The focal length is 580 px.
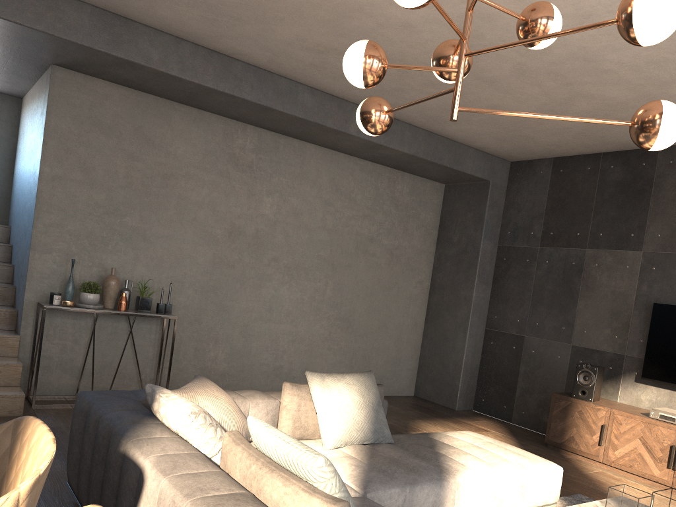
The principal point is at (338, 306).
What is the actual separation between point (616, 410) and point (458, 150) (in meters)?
3.18

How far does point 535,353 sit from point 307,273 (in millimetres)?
2689

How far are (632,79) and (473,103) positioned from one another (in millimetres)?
1354

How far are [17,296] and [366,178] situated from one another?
379cm

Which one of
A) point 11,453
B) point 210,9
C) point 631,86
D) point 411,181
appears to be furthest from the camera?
point 411,181

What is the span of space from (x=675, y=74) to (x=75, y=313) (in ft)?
16.4

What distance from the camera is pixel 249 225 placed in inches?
234

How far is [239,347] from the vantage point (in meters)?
6.03

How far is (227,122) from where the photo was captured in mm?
5666

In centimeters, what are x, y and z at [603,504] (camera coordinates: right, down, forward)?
(147, 110, 323)

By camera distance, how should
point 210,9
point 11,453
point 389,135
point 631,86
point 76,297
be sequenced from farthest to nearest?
point 389,135 → point 76,297 → point 631,86 → point 210,9 → point 11,453

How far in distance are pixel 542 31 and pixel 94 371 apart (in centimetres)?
446

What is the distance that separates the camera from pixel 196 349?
5756 mm

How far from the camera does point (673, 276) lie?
17.8 feet

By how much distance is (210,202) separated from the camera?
5.66 metres

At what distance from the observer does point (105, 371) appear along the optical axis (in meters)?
5.27

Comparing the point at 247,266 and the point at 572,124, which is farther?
the point at 247,266

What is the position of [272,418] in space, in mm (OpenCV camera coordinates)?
(-394, 671, 3494)

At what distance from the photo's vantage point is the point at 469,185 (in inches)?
281

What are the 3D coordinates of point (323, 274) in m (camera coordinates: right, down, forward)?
(-0.17, -0.37, 6.53)

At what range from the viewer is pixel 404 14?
3.67 m

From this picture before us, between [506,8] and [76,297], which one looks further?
[76,297]

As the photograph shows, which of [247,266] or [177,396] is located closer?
[177,396]
